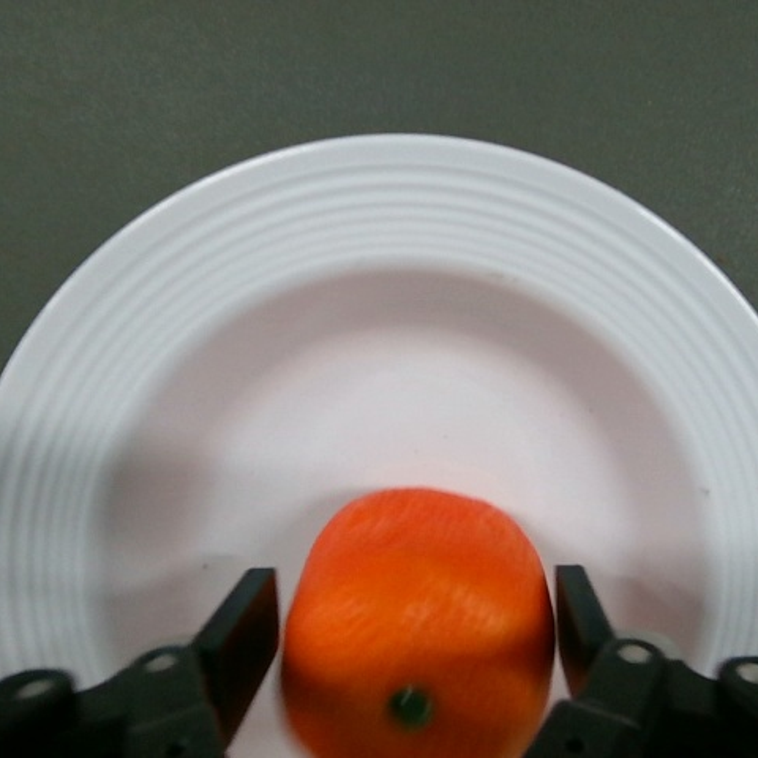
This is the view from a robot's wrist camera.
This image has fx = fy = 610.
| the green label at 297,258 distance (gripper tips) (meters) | not in this picture |
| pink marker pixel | pink marker not visible |
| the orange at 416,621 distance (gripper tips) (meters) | 0.042 |
